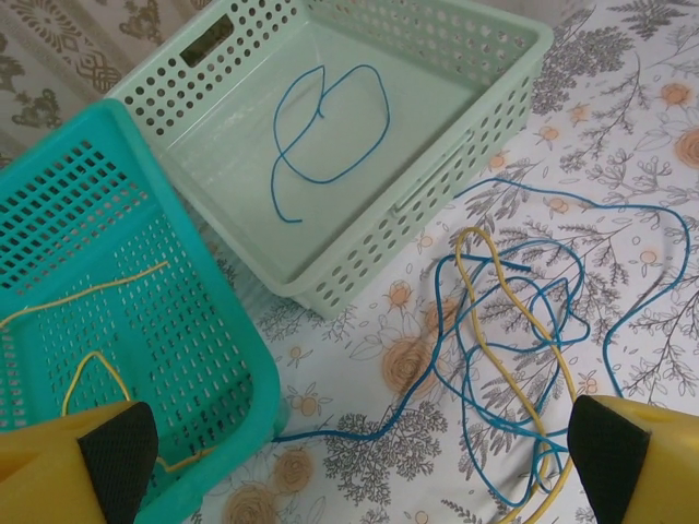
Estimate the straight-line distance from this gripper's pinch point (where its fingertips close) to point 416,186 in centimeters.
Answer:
19.7

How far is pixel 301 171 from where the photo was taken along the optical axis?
1.328 feet

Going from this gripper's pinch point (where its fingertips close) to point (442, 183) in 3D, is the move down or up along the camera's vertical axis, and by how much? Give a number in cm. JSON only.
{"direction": "up", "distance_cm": 9.2}

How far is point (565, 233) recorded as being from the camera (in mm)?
302

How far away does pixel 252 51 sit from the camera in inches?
19.12

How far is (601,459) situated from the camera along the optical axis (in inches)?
3.24

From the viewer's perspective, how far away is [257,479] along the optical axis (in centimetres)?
29.2

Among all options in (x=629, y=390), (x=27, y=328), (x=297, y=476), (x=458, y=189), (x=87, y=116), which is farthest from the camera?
(x=27, y=328)

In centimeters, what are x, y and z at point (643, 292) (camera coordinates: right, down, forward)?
(18.5, 1.9, 26.9)

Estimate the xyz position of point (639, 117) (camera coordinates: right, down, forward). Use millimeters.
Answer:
(220, -112, 323)

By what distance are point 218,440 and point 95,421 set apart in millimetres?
257

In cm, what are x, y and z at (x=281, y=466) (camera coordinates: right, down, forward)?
(-5.0, 14.0, 29.1)

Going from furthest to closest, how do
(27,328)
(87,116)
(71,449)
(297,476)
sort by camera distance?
(27,328) > (87,116) > (297,476) > (71,449)

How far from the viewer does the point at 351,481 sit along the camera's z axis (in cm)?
27.3

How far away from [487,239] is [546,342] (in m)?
0.08

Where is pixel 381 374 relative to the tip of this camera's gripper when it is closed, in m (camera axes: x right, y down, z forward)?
(0.018, 0.044, 0.204)

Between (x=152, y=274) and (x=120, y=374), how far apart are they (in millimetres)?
95

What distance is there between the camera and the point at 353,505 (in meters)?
0.27

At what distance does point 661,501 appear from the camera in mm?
67

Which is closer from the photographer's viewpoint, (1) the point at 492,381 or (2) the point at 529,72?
(1) the point at 492,381

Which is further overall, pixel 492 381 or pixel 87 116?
pixel 87 116

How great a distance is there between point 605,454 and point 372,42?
0.45 m

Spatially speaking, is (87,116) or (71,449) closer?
(71,449)

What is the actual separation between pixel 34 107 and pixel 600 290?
53.6cm

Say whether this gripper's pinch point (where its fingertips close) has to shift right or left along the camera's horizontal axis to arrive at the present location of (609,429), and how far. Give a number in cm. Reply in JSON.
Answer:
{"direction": "right", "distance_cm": 4.7}

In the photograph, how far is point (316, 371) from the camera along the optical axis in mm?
314

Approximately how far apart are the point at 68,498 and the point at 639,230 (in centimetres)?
33.0
